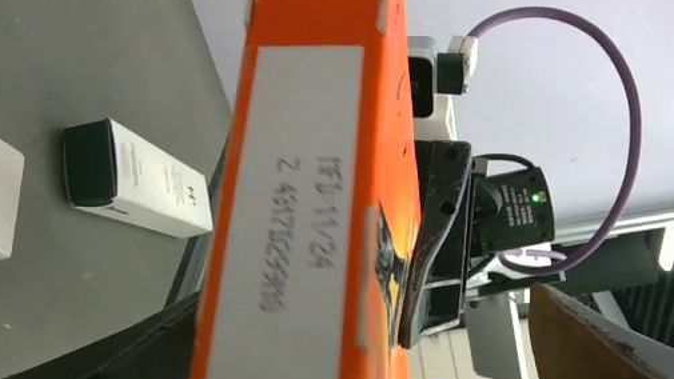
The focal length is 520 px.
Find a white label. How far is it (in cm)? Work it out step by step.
Position in the image: (274, 368)
Opposite edges: (227, 241), (348, 252)
Span in pixels = √((348 − 227)² + (252 − 241)²) = 121 px
Physical span ≈ 1.7 cm
Distance = focal length × physical span ÷ span in pixels = 520 × 1.7 ÷ 121 = 7.3 cm
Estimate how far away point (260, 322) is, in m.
0.07
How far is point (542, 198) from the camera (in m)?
0.36
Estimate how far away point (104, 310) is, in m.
0.37
